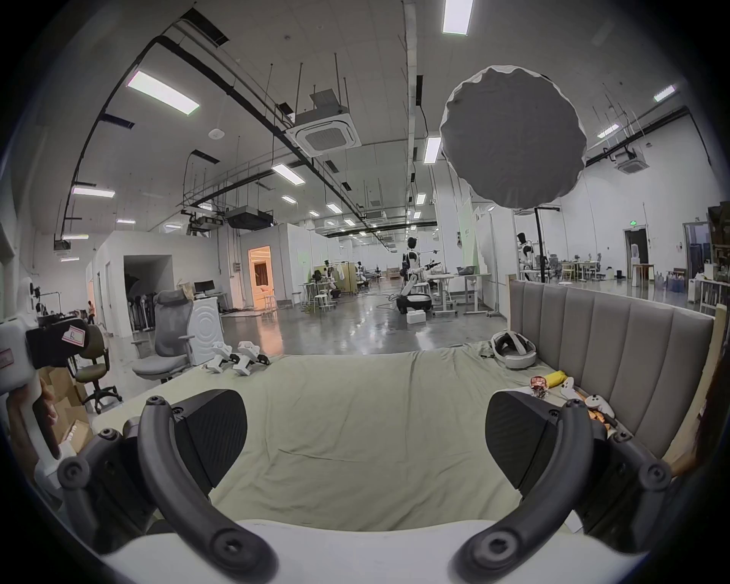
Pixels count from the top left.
Between point (411, 412) and point (280, 243), which is further from where the shot was taken?
=> point (280, 243)
Seen from the camera, which is farther off, point (281, 184) or point (416, 309)?
=> point (281, 184)
Which of point (244, 286) and point (462, 376) is at the greater distance from the camera?
=> point (244, 286)
Where along the depth axis is point (237, 334), counting from the camera?
=> ~410 centimeters
How far does point (411, 412) sit from point (462, 376)?
=> ~32 centimeters
Calculate the distance from point (280, 243) to point (237, 334).
=> ~424 centimeters
